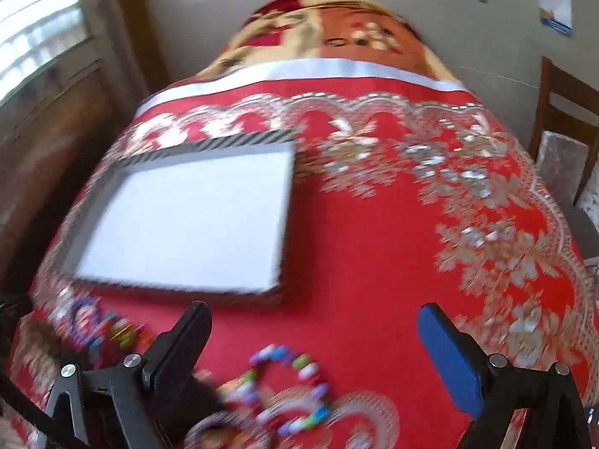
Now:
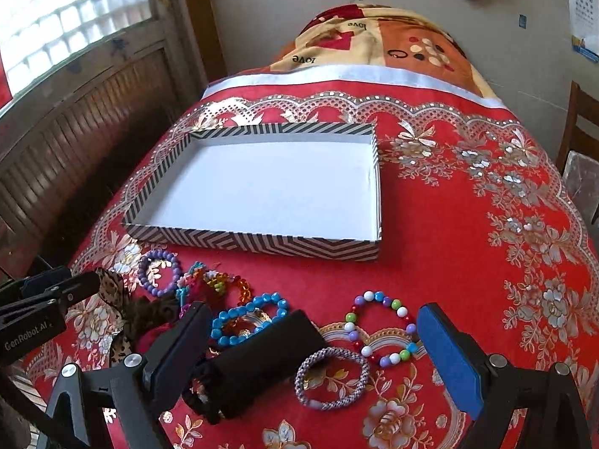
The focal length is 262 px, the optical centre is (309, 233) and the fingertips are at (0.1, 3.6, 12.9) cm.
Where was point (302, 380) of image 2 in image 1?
[197, 443]
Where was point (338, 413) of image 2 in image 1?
out of view
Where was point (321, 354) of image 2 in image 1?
[213, 419]
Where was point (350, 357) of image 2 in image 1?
[240, 425]
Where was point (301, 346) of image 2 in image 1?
[190, 411]
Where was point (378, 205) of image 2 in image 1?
[280, 238]
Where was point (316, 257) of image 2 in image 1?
[214, 306]
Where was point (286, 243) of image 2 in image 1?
[181, 294]
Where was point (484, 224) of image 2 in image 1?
[431, 241]
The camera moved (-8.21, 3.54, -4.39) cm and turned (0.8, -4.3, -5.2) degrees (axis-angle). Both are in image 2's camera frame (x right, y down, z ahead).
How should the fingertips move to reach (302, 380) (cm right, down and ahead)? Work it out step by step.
Match in image 1: (197, 443)
Lens distortion: too large to triangulate
Depth by eye ≈ 17.6 cm
Right of the camera ≈ -0.5 cm
Down from the camera ≈ 11.2 cm
From the fingertips = (right, down, depth) - fingertips = (-0.5, 11.2, 17.6) - (0.1, 3.6, 12.9) = (-0.6, 7.6, 4.7) cm
Between the fingers? no
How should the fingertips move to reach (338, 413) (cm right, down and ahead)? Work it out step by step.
Match in image 1: out of view, so can't triangulate
Depth by eye ≈ 17.6 cm
Right of the camera ≈ 2.3 cm
Down from the camera ≈ 14.7 cm
From the fingertips = (right, down, depth) - fingertips = (2.3, 14.7, 17.6) - (0.1, 3.6, 12.9) = (2.2, 11.1, 4.7) cm
Between the fingers? no
